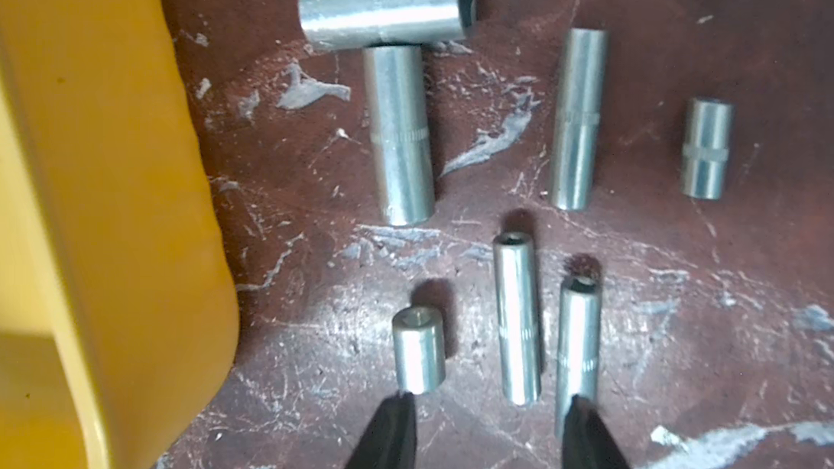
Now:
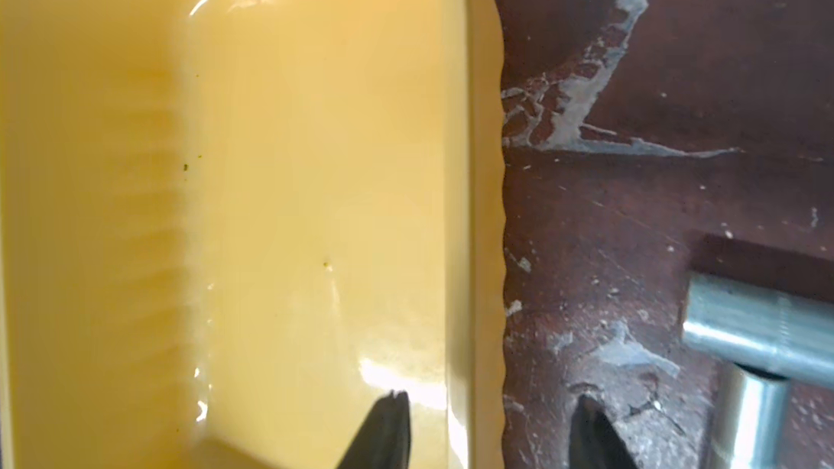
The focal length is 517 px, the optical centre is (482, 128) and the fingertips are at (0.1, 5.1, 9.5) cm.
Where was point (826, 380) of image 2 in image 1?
[429, 31]
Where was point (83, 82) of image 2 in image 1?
out of view
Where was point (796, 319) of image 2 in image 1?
out of view
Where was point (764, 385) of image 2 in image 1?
[384, 55]
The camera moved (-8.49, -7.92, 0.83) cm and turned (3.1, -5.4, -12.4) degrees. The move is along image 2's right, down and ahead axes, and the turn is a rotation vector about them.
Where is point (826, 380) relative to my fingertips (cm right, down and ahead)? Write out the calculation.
Same point in image 1: (429, 31)
Lens distortion: small
Corrected for the turn = (429, 31) rotated by (-3.1, 5.4, 12.4) degrees = (497, 56)
Disparity in x = 497 - 826 = -329 px
Pixels from centre = 497 - 482 = 15 px
Depth = (focal length * move right - pixels from centre * move ahead) / disparity = (517 * (-8.49) - 15 * 0.83) / (-329) = (-4389.33 - 12.45) / (-329) = -4401.78 / (-329) = 13.4 cm
Right of the camera ~ 9.0 cm
Down from the camera ~ 6.1 cm
From the fingertips = (right, down, depth) - fingertips = (9.0, 6.1, 13.4) - (0.1, 5.1, 9.5) = (8.9, 1.0, 3.9) cm
Is that point where the fingertips would close? no
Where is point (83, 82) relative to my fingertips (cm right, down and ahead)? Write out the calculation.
Same point in image 1: out of view, so can't triangulate
Depth by eye ~ 18.2 cm
Right of the camera = (x - centre x) * depth / focal length = (83 - 482) * 18.2 / 517 = -14.0 cm
Down from the camera = (y - centre y) * depth / focal length = (82 - 128) * 18.2 / 517 = -1.6 cm
From the fingertips = (right, down, depth) - fingertips = (-14.0, -1.6, 18.2) - (0.1, 5.1, 9.5) = (-14.1, -6.7, 8.7) cm
Is that point where the fingertips would close? no
